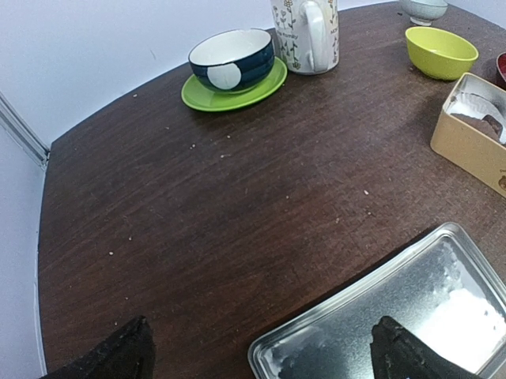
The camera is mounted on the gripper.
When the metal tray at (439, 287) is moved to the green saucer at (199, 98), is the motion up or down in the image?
Up
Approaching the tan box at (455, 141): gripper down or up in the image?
Up
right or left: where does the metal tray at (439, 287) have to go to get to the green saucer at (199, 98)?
Left
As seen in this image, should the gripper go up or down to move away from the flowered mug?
Down
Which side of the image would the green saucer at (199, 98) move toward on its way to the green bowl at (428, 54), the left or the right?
Right
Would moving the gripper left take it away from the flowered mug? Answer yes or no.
Yes
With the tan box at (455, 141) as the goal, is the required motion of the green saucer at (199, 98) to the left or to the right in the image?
Right
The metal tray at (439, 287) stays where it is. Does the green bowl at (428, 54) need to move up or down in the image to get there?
Down
